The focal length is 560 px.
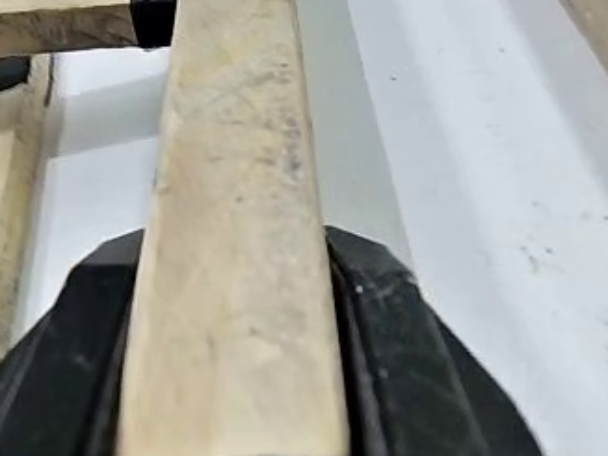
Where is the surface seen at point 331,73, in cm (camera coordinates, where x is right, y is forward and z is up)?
(0.7, 13.6, 3.8)

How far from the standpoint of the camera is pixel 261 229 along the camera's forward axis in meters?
0.071

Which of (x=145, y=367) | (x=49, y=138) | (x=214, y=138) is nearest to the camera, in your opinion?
(x=145, y=367)

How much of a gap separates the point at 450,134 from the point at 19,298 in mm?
96

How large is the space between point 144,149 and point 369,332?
8.9 cm

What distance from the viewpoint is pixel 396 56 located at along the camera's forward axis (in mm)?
135

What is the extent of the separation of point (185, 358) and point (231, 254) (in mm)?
14

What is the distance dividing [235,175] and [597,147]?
2.72 inches

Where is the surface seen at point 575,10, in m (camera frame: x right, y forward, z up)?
(0.058, 0.124, 0.047)

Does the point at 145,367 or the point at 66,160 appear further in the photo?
the point at 66,160

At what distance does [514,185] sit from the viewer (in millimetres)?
105

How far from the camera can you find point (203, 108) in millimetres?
84

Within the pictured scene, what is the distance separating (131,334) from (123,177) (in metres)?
0.077

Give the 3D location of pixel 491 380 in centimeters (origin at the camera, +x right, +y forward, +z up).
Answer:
(2.0, 6.4, -1.7)

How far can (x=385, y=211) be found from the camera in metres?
0.108

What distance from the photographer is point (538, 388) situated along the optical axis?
0.273 ft

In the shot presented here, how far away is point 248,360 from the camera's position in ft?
0.198

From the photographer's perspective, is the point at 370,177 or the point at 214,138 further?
the point at 370,177

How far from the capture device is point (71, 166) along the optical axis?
0.138 m

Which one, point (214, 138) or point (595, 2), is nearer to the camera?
point (214, 138)

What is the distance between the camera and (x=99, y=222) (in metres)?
0.125

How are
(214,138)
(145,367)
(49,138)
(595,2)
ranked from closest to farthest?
(145,367) < (214,138) < (595,2) < (49,138)

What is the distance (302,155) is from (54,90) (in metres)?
0.114
